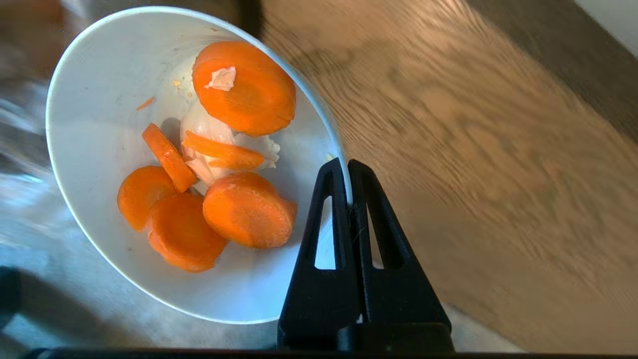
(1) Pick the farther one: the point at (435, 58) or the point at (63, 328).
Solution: point at (63, 328)
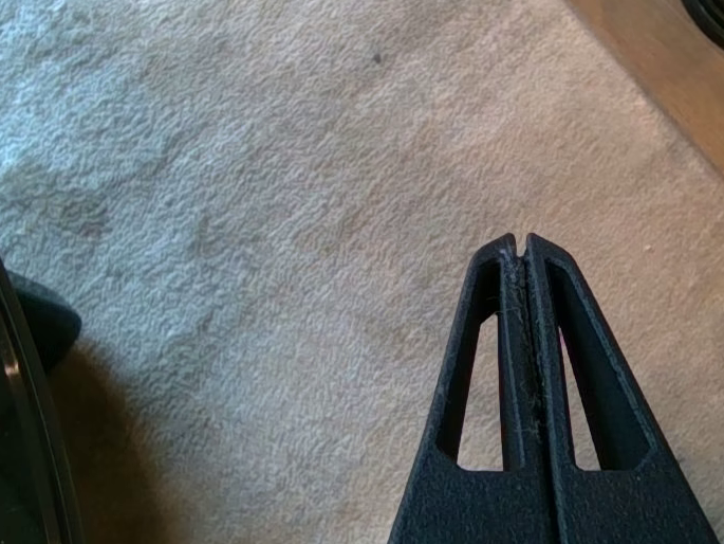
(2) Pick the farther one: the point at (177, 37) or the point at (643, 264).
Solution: point at (177, 37)
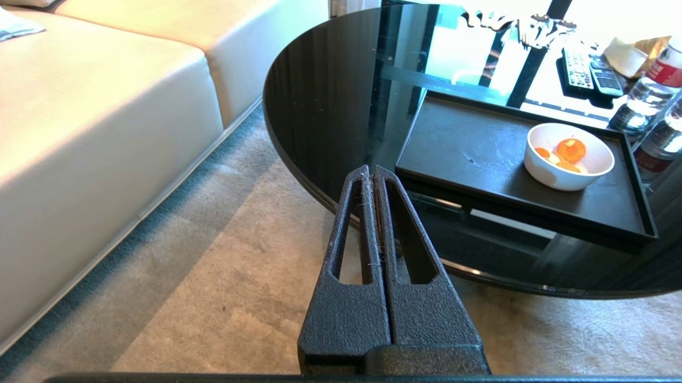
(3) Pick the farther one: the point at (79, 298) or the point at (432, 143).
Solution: point at (79, 298)
